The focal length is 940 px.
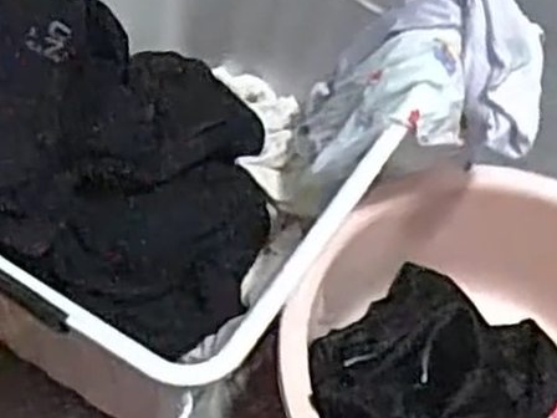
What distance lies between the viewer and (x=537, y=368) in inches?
34.13

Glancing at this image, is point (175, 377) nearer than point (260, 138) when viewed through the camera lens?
Yes

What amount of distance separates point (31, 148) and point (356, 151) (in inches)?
10.42

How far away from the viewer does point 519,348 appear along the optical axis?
87.5cm

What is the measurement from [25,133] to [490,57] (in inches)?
14.72

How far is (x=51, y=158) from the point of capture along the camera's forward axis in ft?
2.59

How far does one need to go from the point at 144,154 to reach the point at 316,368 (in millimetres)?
251

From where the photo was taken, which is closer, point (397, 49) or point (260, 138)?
point (397, 49)

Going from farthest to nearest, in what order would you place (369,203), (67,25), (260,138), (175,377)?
(260,138)
(369,203)
(67,25)
(175,377)

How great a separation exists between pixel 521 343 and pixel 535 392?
0.05m

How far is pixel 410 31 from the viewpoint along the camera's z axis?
2.523 feet

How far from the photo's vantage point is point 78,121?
0.80 m

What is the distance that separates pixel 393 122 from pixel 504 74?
97 millimetres

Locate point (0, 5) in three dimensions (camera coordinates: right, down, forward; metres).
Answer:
(-0.209, -0.152, 0.707)

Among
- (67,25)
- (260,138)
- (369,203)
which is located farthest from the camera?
(260,138)

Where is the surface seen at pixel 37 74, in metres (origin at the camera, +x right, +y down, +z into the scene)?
(-0.192, -0.108, 0.752)

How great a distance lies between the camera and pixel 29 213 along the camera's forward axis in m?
0.78

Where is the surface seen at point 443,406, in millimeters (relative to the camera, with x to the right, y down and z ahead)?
(140, 168, 801)

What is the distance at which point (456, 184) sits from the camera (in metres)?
0.86

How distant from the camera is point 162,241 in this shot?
87.6 cm

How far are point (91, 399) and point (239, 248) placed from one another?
201mm

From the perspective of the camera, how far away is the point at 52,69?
2.497 feet
